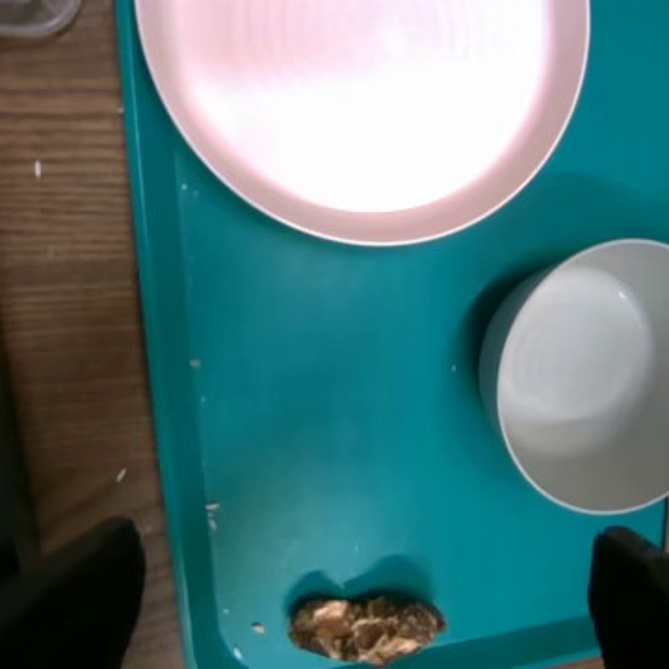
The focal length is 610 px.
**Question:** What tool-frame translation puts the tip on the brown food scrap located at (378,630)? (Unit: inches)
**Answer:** 0.2 inches right, 6.7 inches down and 4.6 inches forward to get there.

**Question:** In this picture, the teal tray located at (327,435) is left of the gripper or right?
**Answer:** Left for the teal tray.

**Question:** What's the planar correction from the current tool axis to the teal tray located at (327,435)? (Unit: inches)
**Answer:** In the tool frame, pointing the fingers straight at the teal tray located at (327,435) calls for a shift of 0.7 inches left and 3.6 inches down.

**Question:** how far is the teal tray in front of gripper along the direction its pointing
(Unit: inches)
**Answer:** About 6.3 inches.

